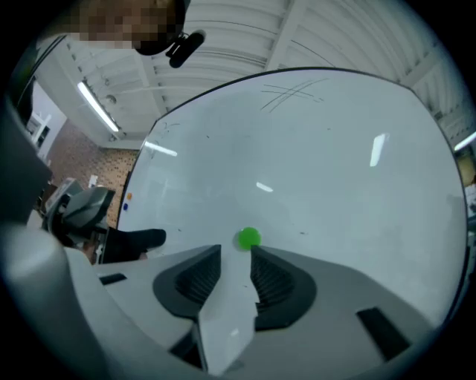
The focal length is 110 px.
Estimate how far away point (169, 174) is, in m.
0.263
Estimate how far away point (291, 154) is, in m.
0.165
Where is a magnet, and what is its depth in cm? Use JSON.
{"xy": [248, 237], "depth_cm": 14.5}
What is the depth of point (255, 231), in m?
0.146
